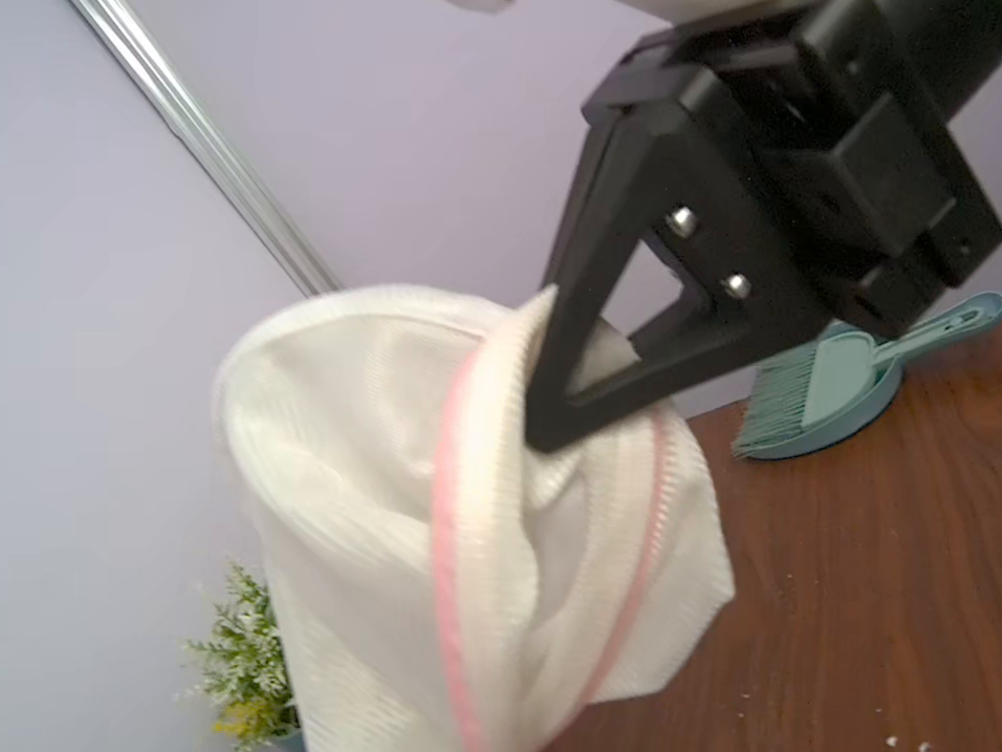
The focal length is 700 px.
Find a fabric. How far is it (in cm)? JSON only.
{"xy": [494, 582], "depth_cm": 16.0}
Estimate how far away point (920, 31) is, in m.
0.144
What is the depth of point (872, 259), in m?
0.157
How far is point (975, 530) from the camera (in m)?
0.418
